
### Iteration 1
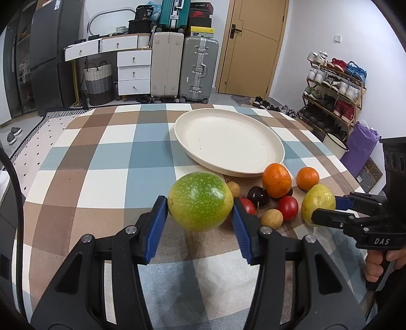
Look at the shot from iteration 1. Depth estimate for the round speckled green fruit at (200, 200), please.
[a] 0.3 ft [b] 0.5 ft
[a]
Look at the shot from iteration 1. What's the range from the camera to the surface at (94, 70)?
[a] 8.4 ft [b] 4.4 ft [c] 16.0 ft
[b]

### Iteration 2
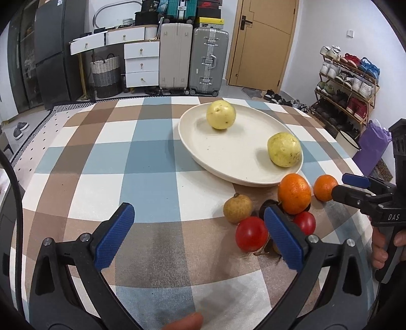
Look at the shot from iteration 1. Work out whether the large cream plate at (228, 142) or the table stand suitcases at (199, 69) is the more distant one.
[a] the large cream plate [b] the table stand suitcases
[b]

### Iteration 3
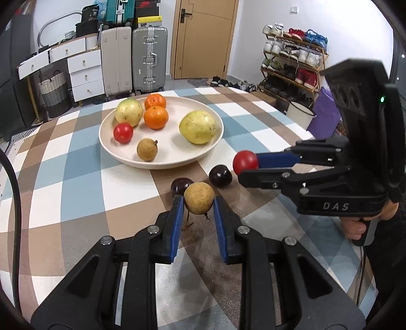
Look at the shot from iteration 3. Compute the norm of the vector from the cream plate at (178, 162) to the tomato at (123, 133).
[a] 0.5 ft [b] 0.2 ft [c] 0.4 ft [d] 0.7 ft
[c]
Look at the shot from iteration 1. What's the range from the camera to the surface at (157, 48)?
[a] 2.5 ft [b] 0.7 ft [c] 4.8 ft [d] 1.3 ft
[c]
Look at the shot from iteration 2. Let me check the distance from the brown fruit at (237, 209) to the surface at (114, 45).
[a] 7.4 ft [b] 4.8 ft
[a]
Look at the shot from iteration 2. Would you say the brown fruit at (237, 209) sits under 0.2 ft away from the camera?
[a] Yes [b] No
[b]
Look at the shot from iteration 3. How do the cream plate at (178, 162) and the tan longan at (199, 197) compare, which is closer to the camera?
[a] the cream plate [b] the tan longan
[b]
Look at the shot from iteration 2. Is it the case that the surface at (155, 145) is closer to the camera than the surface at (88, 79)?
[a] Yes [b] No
[a]
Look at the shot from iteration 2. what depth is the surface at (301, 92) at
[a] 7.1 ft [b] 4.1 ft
[a]
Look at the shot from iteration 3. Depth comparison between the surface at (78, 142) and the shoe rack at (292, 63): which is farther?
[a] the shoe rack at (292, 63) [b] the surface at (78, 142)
[a]
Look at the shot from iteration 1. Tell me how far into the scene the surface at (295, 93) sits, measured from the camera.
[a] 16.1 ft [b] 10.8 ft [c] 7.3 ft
[c]
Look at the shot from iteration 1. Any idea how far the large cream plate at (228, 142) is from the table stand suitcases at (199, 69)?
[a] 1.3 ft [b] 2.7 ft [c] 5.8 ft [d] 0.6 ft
[c]
